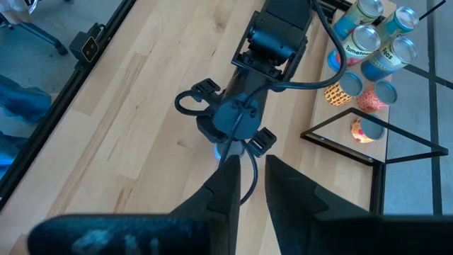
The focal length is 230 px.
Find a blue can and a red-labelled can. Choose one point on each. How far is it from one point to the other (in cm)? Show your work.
Blue can: at (400, 23), depth ≈ 55.5 cm
Red-labelled can: at (378, 98), depth ≈ 52.0 cm
Gap across the image ≈ 20.2 cm
Depth gap = 55.5 - 52.0 = 3.5 cm
Total distance = √(gap across the image² + depth gap²) = √(20.2² + 3.5²) = 20.5 cm
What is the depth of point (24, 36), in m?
1.302
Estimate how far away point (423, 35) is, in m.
2.164
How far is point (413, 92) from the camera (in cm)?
190.3
